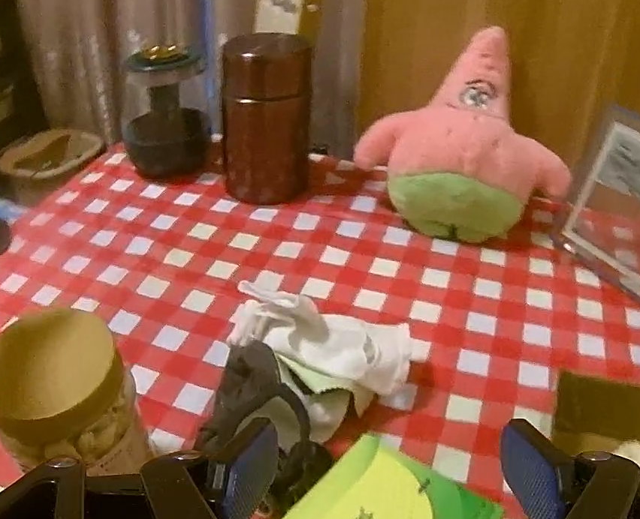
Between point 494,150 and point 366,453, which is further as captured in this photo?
point 494,150

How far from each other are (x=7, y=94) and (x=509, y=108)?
7.497 ft

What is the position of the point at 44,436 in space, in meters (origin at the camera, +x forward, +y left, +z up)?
(0.272, 0.154, -0.093)

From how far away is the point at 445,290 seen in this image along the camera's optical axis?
549 millimetres

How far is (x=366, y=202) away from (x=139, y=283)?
0.288m

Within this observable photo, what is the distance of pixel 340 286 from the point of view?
0.558 m

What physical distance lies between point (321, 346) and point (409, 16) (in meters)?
0.446

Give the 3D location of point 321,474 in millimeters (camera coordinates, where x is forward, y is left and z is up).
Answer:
(344, 1, -138)

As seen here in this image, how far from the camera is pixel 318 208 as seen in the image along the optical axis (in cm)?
67.8

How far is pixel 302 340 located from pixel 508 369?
0.185 metres

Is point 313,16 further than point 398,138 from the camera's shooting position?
Yes

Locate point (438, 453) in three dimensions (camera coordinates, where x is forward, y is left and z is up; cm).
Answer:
(39.3, -8.6, -14.4)

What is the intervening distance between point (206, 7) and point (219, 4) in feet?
0.202

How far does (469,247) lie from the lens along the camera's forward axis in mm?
610

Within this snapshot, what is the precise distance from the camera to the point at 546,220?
654mm

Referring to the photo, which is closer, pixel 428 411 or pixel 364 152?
pixel 428 411

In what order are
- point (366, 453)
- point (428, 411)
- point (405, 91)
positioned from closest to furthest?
point (366, 453), point (428, 411), point (405, 91)

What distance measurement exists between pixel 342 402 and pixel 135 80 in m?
0.500

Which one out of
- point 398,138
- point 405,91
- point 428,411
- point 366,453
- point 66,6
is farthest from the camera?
point 66,6

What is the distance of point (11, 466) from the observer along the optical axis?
379mm

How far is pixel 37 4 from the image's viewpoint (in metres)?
1.896

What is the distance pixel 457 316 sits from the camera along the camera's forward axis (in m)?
0.520

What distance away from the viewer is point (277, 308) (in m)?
0.423
